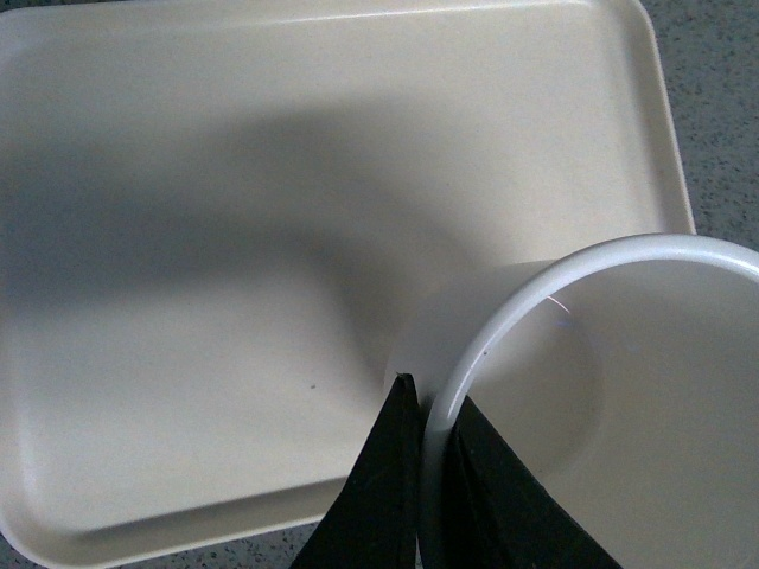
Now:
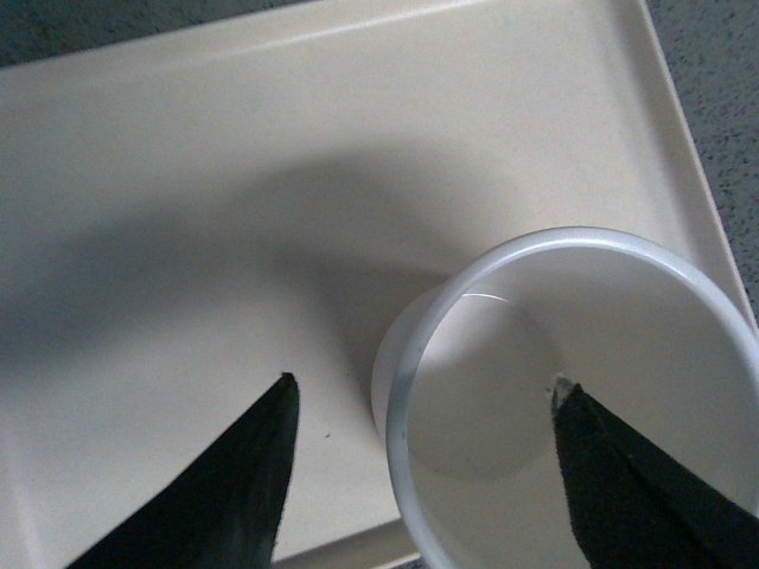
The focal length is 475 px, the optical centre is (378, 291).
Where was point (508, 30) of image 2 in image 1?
[526, 37]
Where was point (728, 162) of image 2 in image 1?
[711, 187]
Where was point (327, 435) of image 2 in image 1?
[313, 386]
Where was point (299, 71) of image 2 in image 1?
[328, 47]
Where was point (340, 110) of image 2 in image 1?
[362, 89]
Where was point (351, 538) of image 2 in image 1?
[322, 483]
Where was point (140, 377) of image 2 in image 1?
[143, 309]
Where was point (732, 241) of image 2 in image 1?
hidden
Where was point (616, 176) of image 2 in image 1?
[608, 184]
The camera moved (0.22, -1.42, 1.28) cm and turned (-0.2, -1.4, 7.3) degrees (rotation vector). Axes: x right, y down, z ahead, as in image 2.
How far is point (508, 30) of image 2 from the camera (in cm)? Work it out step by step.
Match in image 1: (526, 37)
Lens distortion: small
With the camera's turn undone = (526, 37) rotated by (0.2, 1.4, -7.3) degrees = (505, 15)
Disparity in y = 15 - 30 = -15 px
Pixels from centre = 15 - 291 = -276 px
Depth = (focal length · move down - pixels from centre · move ahead) / disparity = (475 · (-1.42) - (-276) · 1.28) / (-15) = (-674.5 - (-353.28)) / (-15) = -321.22 / (-15) = 21.4 cm
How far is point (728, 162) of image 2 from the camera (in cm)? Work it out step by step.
Match in image 1: (711, 187)
Lens distortion: small
With the camera's turn undone = (711, 187) rotated by (0.2, 1.4, -7.3) degrees = (712, 140)
Disparity in y = 140 - 162 = -22 px
Pixels from centre = 140 - 291 = -151 px
Depth = (focal length · move down - pixels from centre · move ahead) / disparity = (475 · (-1.42) - (-151) · 1.28) / (-22) = (-674.5 - (-193.28)) / (-22) = -481.22 / (-22) = 21.9 cm
